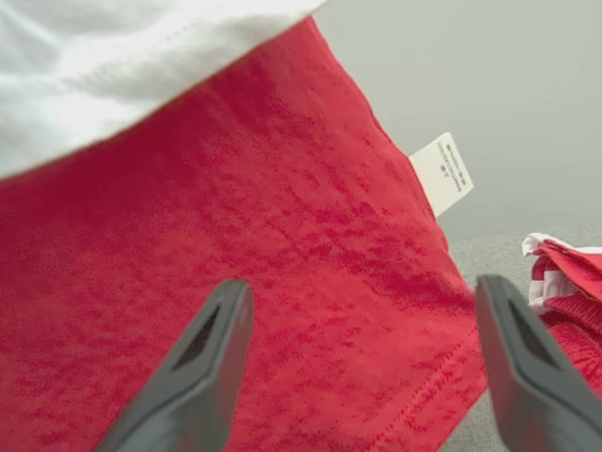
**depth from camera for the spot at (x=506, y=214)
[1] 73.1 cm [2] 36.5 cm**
1

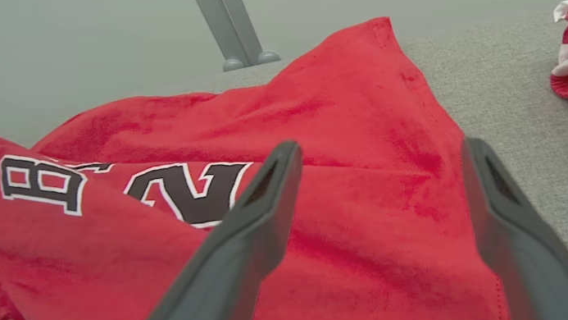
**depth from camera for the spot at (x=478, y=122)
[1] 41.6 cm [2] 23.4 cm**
2

